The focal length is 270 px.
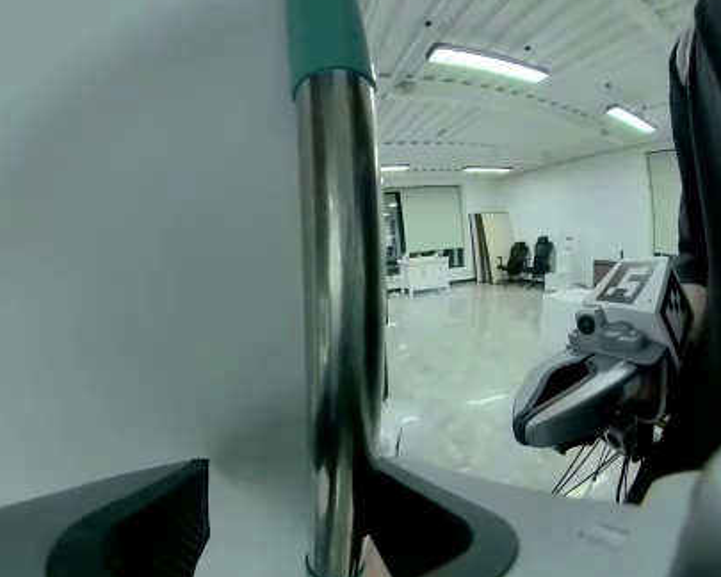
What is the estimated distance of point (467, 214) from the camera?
19.643 feet

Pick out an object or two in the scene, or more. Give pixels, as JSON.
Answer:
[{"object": "mop", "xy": [337, 332]}]

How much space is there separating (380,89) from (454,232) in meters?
4.019

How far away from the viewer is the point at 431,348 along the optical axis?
3.092 m

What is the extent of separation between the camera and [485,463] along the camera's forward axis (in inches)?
52.06

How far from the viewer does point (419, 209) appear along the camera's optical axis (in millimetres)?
5833

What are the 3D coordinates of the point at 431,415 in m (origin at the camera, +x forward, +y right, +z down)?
(1.810, 0.541, 0.880)

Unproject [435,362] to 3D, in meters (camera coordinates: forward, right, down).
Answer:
(2.708, 0.777, 0.727)

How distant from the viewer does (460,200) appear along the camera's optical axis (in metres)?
5.955

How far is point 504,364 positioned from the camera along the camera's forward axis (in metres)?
2.565

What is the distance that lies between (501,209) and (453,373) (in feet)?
16.237

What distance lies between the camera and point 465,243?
19.791ft

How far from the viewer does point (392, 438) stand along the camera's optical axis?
1.155m
